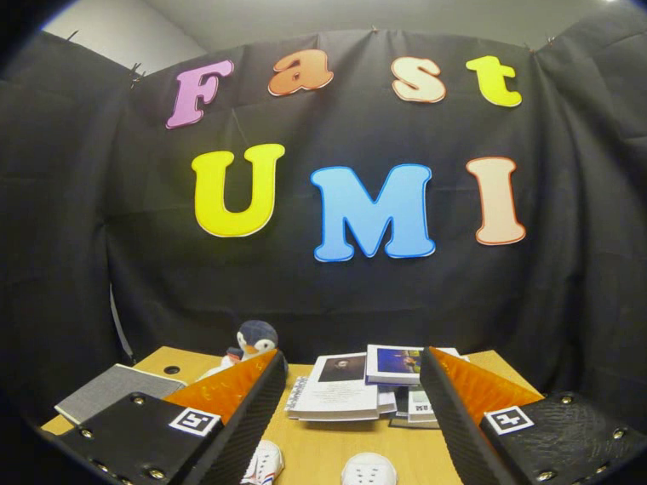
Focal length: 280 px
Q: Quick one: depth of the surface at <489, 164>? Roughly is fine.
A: Close to 75 cm.
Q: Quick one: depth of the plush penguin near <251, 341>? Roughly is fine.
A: Close to 64 cm.
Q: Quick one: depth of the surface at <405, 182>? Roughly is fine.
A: Close to 80 cm.
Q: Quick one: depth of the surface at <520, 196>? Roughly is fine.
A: Close to 73 cm.
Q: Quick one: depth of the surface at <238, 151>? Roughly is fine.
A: Close to 90 cm.
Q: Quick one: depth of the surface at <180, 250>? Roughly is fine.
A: Close to 94 cm.
